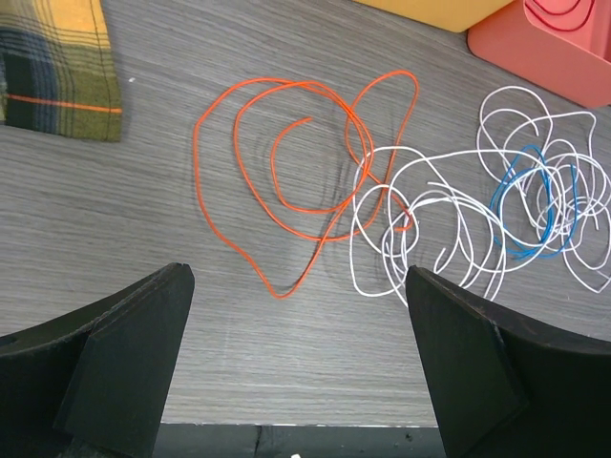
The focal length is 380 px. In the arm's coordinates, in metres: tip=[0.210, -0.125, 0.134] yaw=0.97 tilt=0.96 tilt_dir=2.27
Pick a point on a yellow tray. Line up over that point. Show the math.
Yellow tray: at (451, 14)
Spot straight below the gripper: (235, 262)
Error right in the picture: about 0.163 m
Error up in the picture: about 0.197 m
Picture right, in the arm's axes = (cos(yaw), sin(yaw)) = (cos(0.97), sin(0.97)) = (0.565, 0.825)
Picture up, in the arm's axes = (-sin(yaw), cos(yaw)) = (-0.825, 0.565)
Move = error right * picture right + error up * picture up = 0.163 * (0.565, 0.825) + 0.197 * (-0.825, 0.565) = (-0.070, 0.246) m
Target = tip + move = (0.210, -0.125) + (-0.070, 0.246) = (0.140, 0.121) m
Distance to move = sqrt((-0.070)^2 + 0.246^2) = 0.256 m
Lined up already (within 0.02 m)? 0.256 >= 0.02, so no
